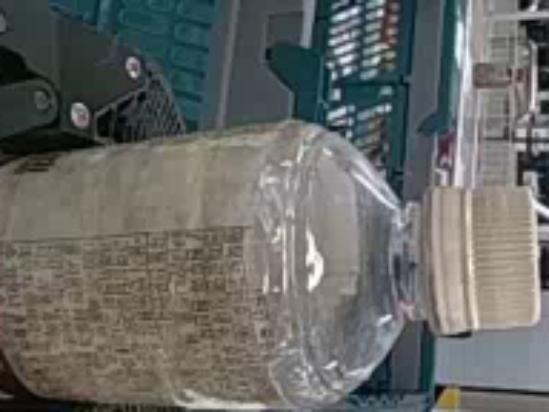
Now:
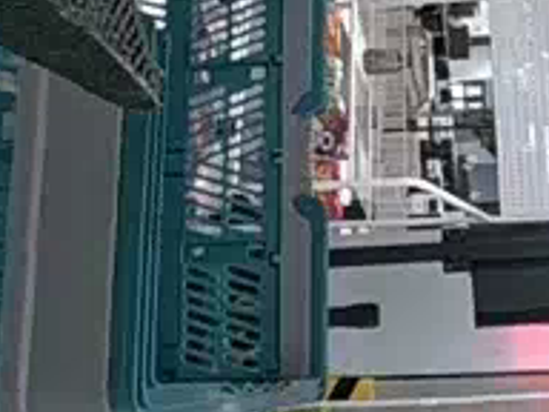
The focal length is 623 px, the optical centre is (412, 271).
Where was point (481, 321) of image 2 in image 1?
out of view
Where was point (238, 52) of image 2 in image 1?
[368, 72]
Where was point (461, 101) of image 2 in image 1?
out of view
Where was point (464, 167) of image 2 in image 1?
out of view
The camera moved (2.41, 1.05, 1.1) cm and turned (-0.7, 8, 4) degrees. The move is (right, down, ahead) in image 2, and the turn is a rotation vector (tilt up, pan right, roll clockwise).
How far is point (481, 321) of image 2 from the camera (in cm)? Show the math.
Same point in image 1: out of view, so can't triangulate
Depth by eye ≈ 165.8 cm
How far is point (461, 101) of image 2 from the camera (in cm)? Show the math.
Same point in image 1: out of view, so can't triangulate
Depth by eye ≈ 843.4 cm
